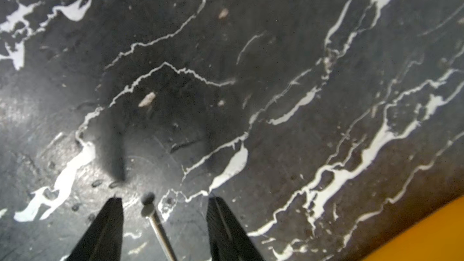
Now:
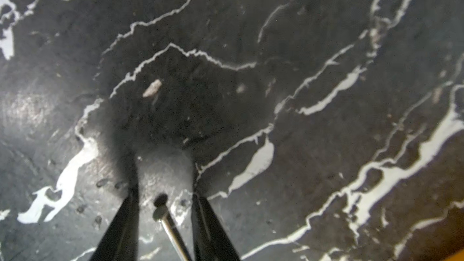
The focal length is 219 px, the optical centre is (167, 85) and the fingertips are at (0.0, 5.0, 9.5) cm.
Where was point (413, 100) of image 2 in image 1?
[356, 115]
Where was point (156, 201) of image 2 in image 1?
[145, 199]
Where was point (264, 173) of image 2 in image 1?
[239, 174]
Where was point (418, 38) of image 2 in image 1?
[359, 67]
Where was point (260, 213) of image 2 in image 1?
[235, 209]
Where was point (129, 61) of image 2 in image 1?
[128, 75]
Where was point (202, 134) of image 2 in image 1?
[188, 140]
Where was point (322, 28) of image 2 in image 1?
[287, 55]
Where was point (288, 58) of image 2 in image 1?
[261, 78]
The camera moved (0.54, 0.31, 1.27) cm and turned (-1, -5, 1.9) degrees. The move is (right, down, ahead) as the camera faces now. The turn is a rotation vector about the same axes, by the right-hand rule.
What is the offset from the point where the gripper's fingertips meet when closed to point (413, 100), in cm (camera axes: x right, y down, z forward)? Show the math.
In image 1: (356, 115)
Lens distortion: small
With the camera's turn undone = (356, 115) rotated by (1, 5, -1.9) degrees = (393, 106)
Disparity in x = 393 − 413 = -20 px
Pixels from centre = 393 − 167 = 226 px
Depth = (focal length × move right − pixels from centre × move ahead) ÷ disparity = (219 × 0.54 − 226 × 1.27) ÷ (-20) = (118.26 − 287.02) ÷ (-20) = -168.76 ÷ (-20) = 8.4 cm
Right of the camera = (x − centre x) × depth ÷ focal length = (413 − 167) × 8.4 ÷ 219 = 9.4 cm
Down from the camera = (y − centre y) × depth ÷ focal length = (100 − 85) × 8.4 ÷ 219 = 0.6 cm
From the fingertips = (right, down, depth) − fingertips = (9.4, 0.6, 8.4) − (0.0, 5.0, 9.5) = (9.4, -4.4, -1.1) cm
Between the fingers? no
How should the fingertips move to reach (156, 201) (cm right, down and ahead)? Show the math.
In image 1: (145, 199)
Lens distortion: small
With the camera's turn undone = (145, 199) rotated by (1, 5, -1.9) degrees = (168, 194)
Disparity in x = 168 − 156 = 12 px
Pixels from centre = 168 − 167 = 1 px
Depth = (focal length × move right − pixels from centre × move ahead) ÷ disparity = (219 × 0.54 − 1 × 1.27) ÷ 12 = (118.26 − 1.27) ÷ 12 = 116.99 ÷ 12 = 9.7 cm
Right of the camera ≈ -0.5 cm
Down from the camera ≈ 4.8 cm
From the fingertips = (right, down, depth) − fingertips = (-0.5, 4.8, 9.7) − (0.0, 5.0, 9.5) = (-0.5, -0.2, 0.2) cm
Between the fingers? yes
